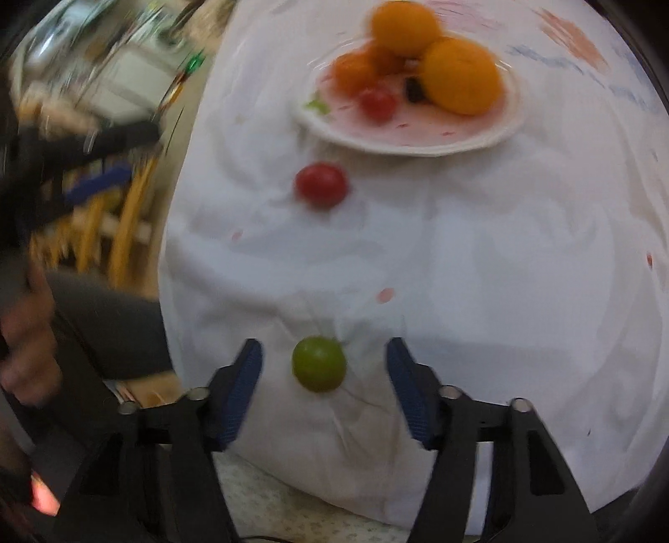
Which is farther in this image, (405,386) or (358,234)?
(358,234)

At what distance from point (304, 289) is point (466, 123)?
174mm

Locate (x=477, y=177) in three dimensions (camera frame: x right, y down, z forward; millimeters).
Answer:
(100, -66, 139)

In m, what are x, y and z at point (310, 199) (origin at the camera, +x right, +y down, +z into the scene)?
(-0.010, -0.053, 0.169)

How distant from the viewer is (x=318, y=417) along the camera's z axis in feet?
0.47

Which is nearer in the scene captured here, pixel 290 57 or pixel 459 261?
pixel 459 261

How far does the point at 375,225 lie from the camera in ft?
0.53

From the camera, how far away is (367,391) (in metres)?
0.14

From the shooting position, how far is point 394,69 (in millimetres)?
171

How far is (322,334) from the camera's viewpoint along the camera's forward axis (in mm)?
153

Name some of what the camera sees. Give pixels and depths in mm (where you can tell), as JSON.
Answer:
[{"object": "plate", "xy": [418, 144]}, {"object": "green fruit", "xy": [319, 364], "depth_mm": 130}, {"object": "loose red tomato", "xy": [321, 185], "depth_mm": 162}]

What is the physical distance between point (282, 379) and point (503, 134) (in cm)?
21.5

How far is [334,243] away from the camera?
17.0 cm

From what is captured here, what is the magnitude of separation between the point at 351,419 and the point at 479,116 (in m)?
0.23

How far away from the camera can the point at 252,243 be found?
19.2 cm

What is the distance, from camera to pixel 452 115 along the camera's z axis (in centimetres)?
15.4

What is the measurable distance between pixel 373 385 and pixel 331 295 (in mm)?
59

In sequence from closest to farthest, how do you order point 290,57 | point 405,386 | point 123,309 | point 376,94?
point 405,386 < point 376,94 < point 290,57 < point 123,309
